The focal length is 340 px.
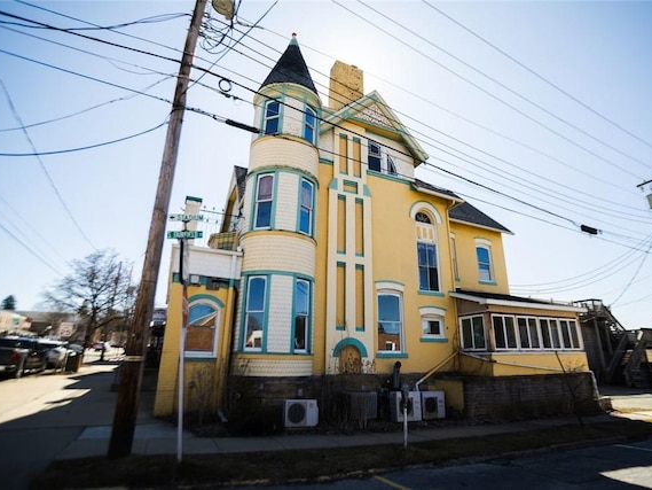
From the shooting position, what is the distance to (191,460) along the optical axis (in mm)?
6676

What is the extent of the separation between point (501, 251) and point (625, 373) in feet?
50.3

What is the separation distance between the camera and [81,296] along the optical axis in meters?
30.5

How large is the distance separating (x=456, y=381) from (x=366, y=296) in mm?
4845

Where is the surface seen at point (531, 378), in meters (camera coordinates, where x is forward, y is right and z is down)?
(14.10, 8.77, 5.65)

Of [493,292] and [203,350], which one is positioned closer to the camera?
[203,350]

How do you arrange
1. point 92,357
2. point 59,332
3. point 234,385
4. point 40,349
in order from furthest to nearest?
point 92,357 → point 59,332 → point 40,349 → point 234,385

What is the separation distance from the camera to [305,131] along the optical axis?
570 inches

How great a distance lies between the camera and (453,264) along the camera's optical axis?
58.8 ft

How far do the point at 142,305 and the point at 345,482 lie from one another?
17.2 feet

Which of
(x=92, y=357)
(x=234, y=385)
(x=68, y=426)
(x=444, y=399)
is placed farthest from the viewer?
(x=92, y=357)

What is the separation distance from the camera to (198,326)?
39.5ft

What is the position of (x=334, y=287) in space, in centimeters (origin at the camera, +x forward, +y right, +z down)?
(1382, 35, 172)

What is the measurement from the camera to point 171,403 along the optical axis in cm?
1100

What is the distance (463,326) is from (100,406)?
14.8 m

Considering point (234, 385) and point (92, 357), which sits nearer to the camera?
point (234, 385)

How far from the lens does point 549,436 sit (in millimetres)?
10057

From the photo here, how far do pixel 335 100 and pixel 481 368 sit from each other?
14.0 m

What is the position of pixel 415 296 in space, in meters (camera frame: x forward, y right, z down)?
(15.62, 4.19, 2.39)

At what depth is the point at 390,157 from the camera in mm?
17445

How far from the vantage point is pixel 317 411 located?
35.5ft

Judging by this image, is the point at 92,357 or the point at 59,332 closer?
the point at 59,332

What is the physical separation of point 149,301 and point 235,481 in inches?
146
